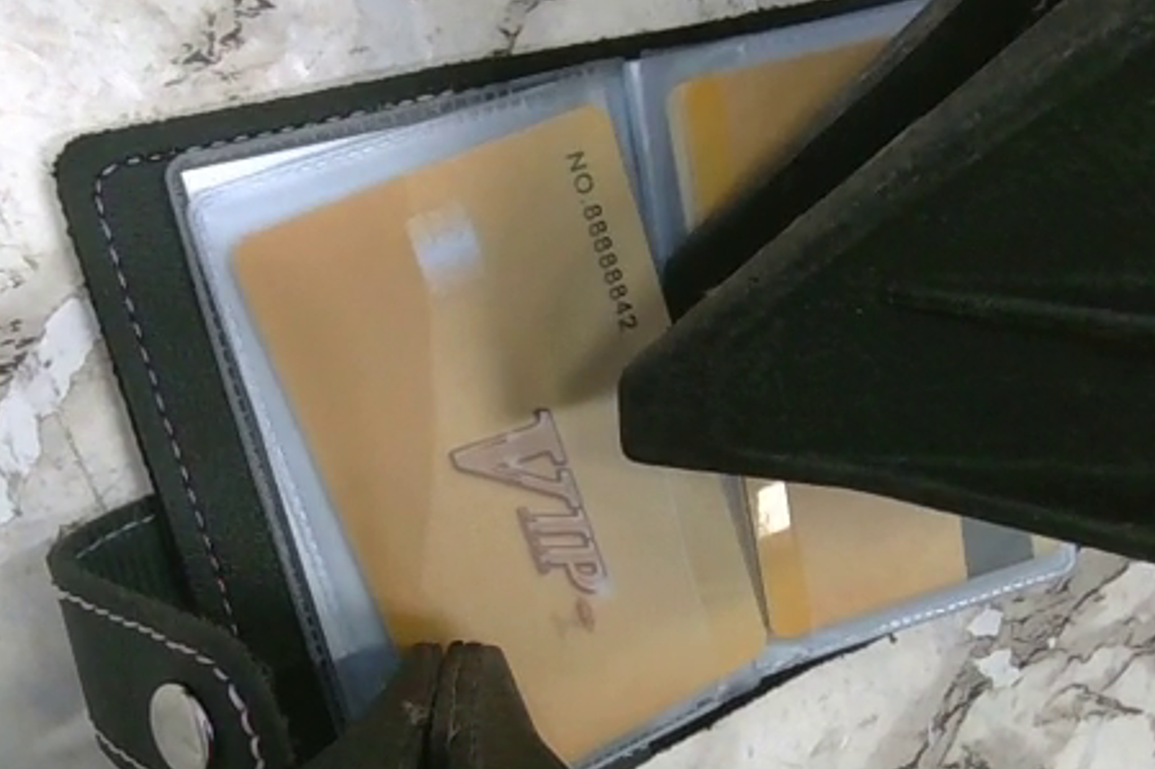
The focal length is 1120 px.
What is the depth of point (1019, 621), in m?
0.217
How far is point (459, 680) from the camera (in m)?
0.127
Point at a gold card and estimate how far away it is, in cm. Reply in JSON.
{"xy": [456, 307], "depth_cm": 14.4}
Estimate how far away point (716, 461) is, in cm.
13.2
